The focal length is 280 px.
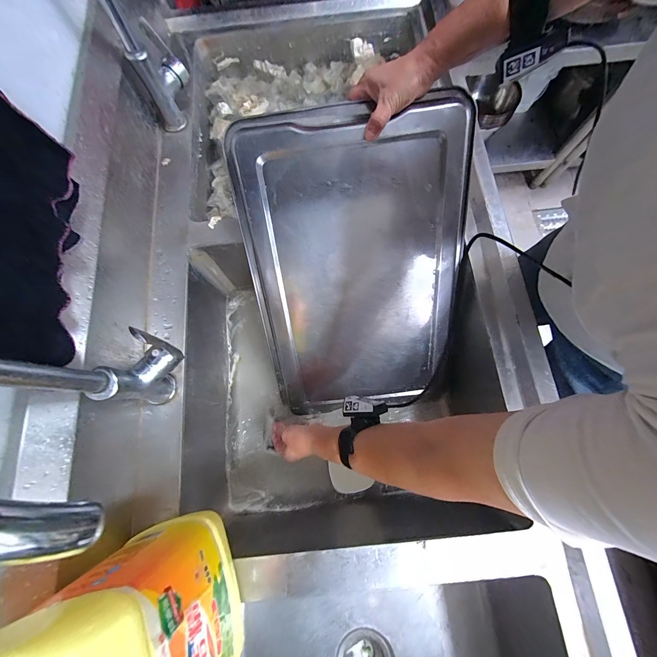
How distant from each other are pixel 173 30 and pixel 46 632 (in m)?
1.07

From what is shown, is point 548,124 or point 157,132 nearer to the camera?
point 157,132

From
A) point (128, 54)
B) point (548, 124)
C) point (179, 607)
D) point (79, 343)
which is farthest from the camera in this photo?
point (548, 124)

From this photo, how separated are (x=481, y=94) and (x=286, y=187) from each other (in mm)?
1383

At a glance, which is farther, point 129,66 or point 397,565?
point 129,66

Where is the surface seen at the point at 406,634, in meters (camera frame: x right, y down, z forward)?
(0.160, 0.631, 0.582)

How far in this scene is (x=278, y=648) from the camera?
0.57 metres

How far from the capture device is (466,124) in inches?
15.99

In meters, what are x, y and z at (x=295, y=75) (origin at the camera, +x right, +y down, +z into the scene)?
(-0.085, -0.656, 0.728)

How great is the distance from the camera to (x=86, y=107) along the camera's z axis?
1.428 feet

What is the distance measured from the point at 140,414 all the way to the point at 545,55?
738mm

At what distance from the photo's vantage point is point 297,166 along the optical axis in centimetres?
43.0

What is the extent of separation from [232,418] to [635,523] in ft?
2.08

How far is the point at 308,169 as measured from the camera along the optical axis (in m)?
0.43

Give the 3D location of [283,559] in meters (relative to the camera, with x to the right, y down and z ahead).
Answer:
(-0.064, 0.330, 0.402)

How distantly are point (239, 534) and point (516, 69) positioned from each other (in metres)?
0.80

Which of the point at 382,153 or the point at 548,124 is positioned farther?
the point at 548,124

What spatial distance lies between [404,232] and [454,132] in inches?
5.85

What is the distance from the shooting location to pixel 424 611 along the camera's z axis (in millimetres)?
598

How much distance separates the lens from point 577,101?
1295 millimetres

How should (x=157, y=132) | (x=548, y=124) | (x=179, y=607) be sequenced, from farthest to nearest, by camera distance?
(x=548, y=124)
(x=157, y=132)
(x=179, y=607)

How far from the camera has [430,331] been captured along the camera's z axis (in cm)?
55.1

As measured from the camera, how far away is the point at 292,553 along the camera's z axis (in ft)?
1.33
